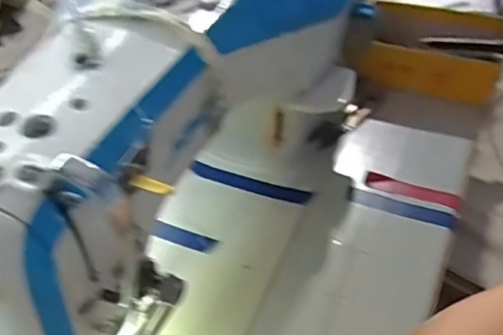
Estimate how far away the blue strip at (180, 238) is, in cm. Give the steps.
Edge pixels: (153, 227), (214, 247)
True size ≈ 5.7 cm
Size in pixels = √((214 − 153)² + (247 − 227)²) = 64 px
Focal length ≈ 580 px
Distance = focal length × true size ÷ size in pixels = 580 × 5.7 ÷ 64 = 51.7 cm
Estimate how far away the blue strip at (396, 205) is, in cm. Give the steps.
Edge pixels: (351, 194), (455, 222)
True size ≈ 9.6 cm
Size in pixels = √((455 − 351)² + (222 − 194)²) = 108 px
Distance = focal length × true size ÷ size in pixels = 580 × 9.6 ÷ 108 = 51.6 cm
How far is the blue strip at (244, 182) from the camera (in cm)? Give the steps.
Edge pixels: (190, 167), (309, 200)
True size ≈ 11.8 cm
Size in pixels = √((309 − 190)² + (200 − 167)²) = 123 px
Distance = focal length × true size ÷ size in pixels = 580 × 11.8 ÷ 123 = 55.6 cm
